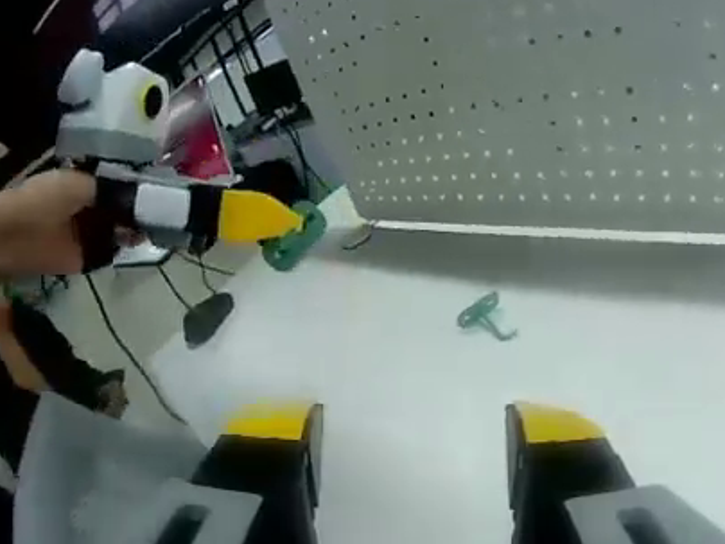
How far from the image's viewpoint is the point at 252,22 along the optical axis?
4.370m

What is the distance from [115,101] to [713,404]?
422mm

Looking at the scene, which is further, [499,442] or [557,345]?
[557,345]

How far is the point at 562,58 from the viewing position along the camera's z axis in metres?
0.241

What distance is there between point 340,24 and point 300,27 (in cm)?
6.8

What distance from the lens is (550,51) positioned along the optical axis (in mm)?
244

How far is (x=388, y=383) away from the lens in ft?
1.045

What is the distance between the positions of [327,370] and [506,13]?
0.364 metres

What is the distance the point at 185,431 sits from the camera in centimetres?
36.8

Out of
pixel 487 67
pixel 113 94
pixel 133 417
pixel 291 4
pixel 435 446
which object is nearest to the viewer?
pixel 113 94

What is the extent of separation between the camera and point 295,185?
2610 millimetres

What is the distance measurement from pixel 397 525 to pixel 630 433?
0.528 ft

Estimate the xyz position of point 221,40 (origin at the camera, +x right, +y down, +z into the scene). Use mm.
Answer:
(-2313, -3466, 4795)

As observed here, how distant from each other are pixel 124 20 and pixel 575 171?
2.774 feet

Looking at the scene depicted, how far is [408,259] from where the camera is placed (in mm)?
457

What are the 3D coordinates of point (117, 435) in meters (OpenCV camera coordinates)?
(-0.341, 0.232, 0.407)

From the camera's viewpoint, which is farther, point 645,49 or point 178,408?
point 178,408

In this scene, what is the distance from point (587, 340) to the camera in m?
0.254

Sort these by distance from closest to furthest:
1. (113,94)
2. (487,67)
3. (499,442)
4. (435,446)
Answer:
(113,94) → (499,442) → (435,446) → (487,67)

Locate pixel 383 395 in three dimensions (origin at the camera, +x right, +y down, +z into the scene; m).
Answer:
(0.015, 0.105, 0.309)

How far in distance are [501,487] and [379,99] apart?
1.286 ft

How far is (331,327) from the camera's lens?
1.369 feet

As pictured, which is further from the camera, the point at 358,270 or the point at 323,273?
the point at 323,273
